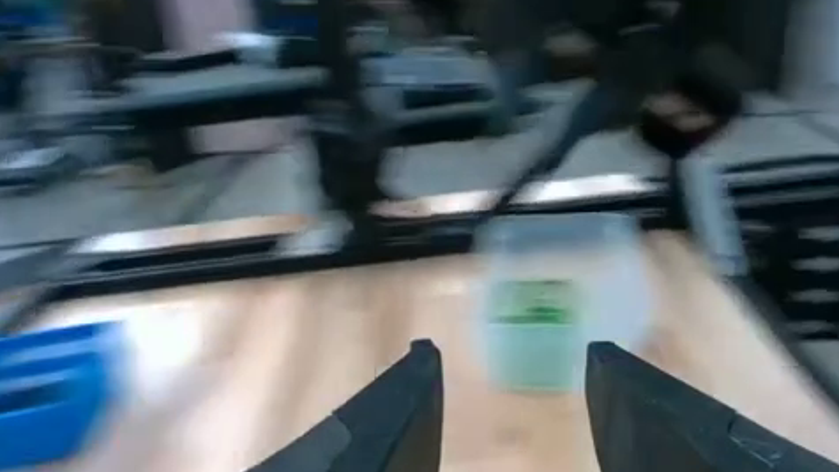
> How far left/right, up/down and in/out from the fingertips is the blue basket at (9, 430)? In cm, please. Round it. Spell it out.
thirty-three centimetres left / nineteen centimetres down / twenty-four centimetres forward
